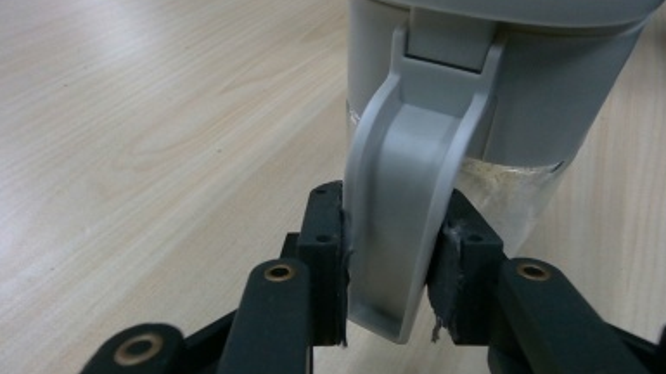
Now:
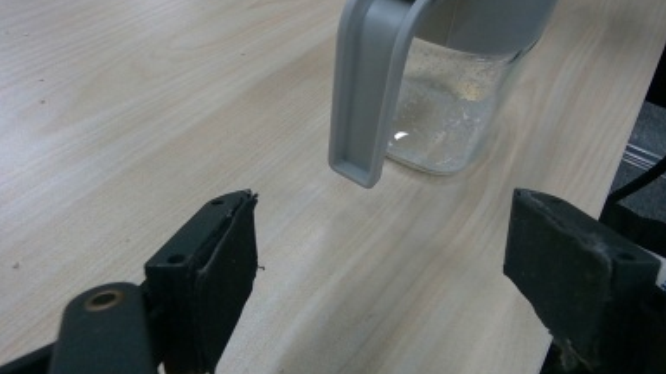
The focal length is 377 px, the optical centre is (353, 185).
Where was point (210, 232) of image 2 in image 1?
on the gripper
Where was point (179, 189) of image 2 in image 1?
hidden
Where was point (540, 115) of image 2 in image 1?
[571, 184]
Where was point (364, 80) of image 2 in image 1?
[385, 225]
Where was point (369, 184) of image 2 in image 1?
[402, 339]
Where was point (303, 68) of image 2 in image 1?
[291, 160]
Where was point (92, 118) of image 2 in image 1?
[39, 262]
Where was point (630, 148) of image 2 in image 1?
hidden
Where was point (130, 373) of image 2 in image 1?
on the gripper
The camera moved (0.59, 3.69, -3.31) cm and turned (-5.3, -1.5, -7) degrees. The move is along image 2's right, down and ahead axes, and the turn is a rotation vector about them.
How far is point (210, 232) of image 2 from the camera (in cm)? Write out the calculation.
Match in image 1: it moves with the camera, so can't triangulate
Depth ~ 7.6 cm
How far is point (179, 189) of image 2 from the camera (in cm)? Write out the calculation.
Match in image 1: hidden, so can't triangulate
Depth ~ 17.2 cm
